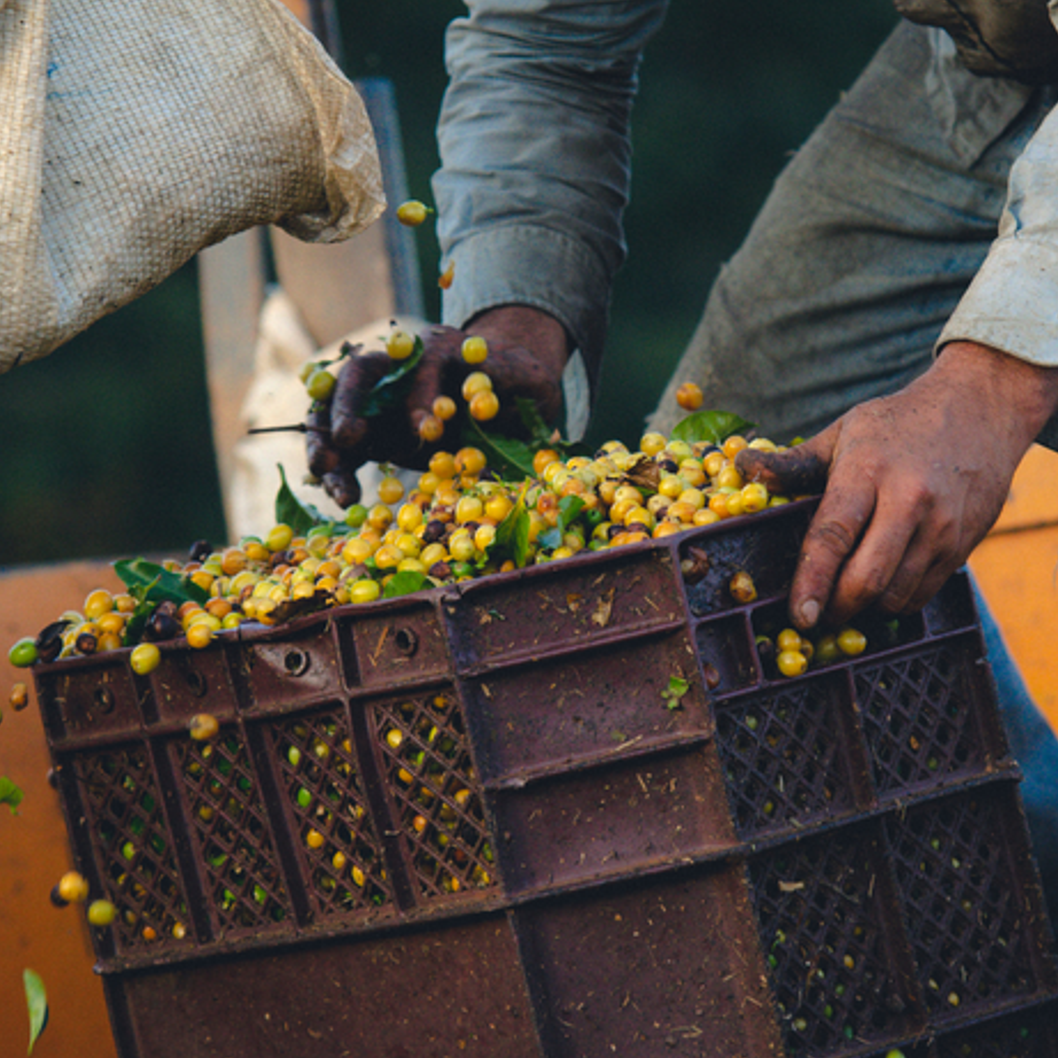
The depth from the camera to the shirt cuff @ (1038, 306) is 132.4 centimeters.
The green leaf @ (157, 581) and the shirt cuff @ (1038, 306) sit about 53.3 centimeters from each other.
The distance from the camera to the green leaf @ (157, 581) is 140.2 centimeters.
